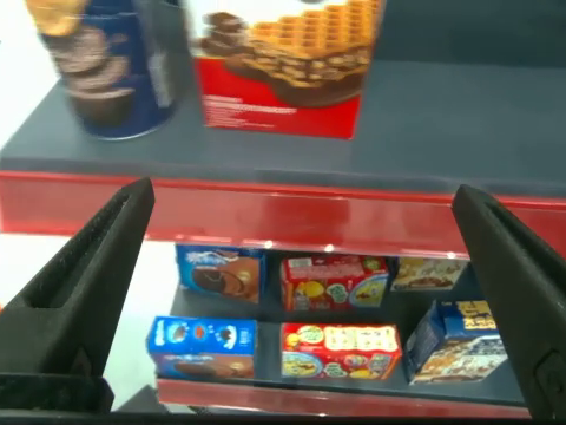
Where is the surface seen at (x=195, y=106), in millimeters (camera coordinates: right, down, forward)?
(-59, -71, 256)

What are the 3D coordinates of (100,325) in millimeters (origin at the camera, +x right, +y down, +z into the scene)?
(-43, 26, 88)

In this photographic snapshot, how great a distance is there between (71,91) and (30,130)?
50 mm

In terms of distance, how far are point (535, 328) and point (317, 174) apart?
0.15m

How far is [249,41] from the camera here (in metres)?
0.20

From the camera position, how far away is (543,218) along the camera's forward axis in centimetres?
21.8

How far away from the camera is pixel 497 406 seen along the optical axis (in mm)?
499

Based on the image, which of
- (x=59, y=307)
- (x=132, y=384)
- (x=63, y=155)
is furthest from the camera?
(x=132, y=384)

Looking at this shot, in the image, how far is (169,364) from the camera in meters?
0.49

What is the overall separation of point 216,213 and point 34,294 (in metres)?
0.14

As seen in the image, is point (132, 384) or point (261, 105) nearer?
point (261, 105)

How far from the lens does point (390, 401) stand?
50.8cm

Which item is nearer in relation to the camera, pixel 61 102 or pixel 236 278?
pixel 61 102

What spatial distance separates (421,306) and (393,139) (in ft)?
1.42

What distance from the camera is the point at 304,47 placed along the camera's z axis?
0.653 feet

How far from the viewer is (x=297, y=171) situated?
0.721ft

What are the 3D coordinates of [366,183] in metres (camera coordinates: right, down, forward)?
(0.047, -0.016, 0.221)

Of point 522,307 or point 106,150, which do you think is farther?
point 106,150

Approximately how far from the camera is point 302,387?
51.6 centimetres

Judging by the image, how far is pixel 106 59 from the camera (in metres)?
0.20

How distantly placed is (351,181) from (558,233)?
0.12 meters

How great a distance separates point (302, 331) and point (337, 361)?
0.194ft

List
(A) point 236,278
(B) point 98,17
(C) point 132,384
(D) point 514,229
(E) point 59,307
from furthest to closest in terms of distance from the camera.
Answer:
(C) point 132,384 > (A) point 236,278 > (B) point 98,17 > (D) point 514,229 > (E) point 59,307
